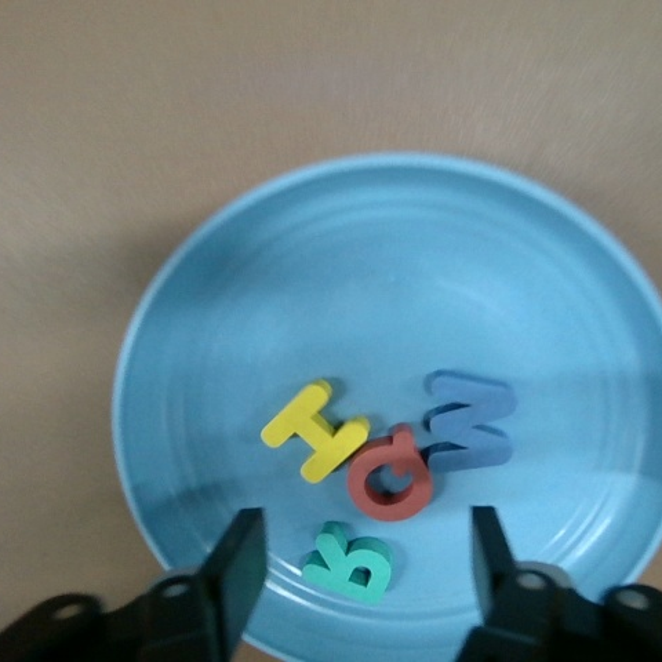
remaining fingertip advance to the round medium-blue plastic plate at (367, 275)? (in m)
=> 0.031 m
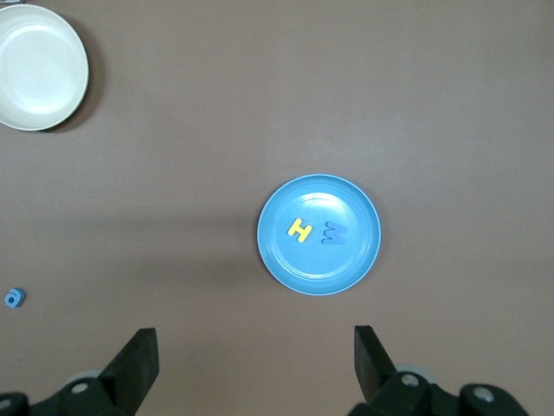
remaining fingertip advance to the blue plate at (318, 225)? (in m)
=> 0.391 m
